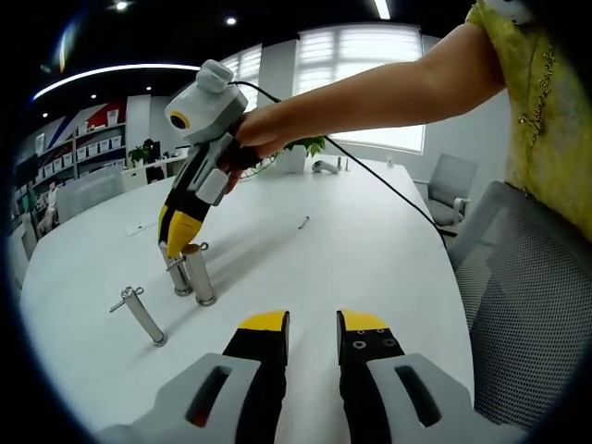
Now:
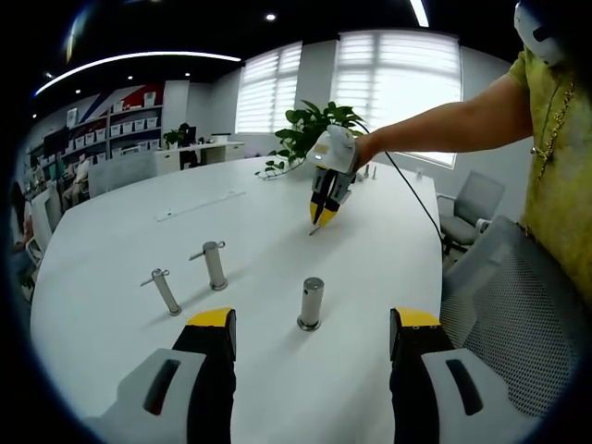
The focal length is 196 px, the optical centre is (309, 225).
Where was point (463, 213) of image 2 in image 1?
[438, 195]
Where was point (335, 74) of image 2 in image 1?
[296, 74]
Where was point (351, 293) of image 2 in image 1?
[363, 283]
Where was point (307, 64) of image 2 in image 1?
[267, 66]
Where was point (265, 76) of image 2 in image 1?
hidden
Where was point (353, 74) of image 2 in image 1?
[314, 72]
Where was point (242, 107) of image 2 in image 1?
hidden
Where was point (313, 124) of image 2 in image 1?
hidden
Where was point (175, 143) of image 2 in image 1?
[140, 161]
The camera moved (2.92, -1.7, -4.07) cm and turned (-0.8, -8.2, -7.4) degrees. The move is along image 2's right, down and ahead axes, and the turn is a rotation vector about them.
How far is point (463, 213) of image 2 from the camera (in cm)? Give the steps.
Same point in image 1: (438, 195)
Lens distortion: too large to triangulate
Estimated depth ≈ 138.4 cm
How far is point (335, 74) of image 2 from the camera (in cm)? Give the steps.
Same point in image 1: (296, 74)
Lens distortion: too large to triangulate
Estimated depth ≈ 212.5 cm
